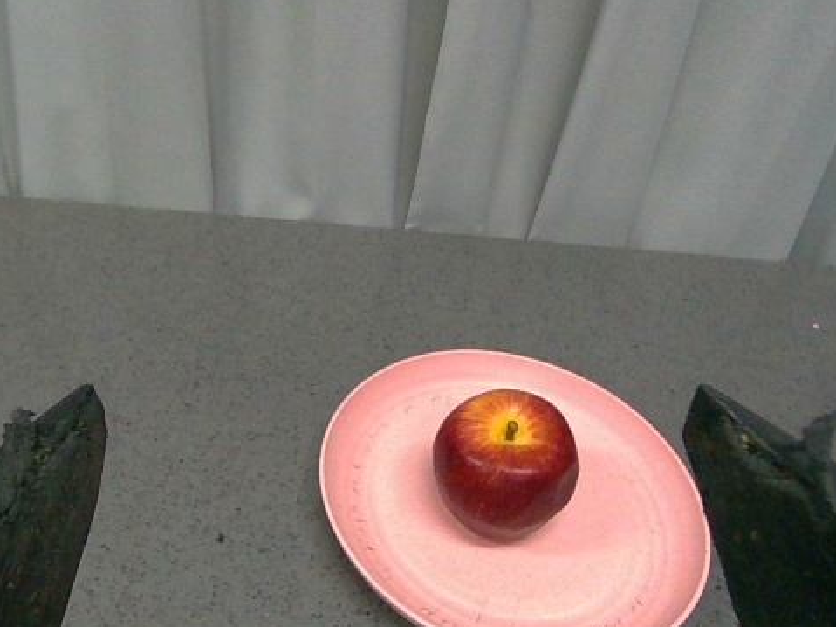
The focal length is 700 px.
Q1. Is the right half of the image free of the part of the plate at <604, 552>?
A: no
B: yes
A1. A

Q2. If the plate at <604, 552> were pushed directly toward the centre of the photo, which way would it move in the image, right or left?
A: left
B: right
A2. A

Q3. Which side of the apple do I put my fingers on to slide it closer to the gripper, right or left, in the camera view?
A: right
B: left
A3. A

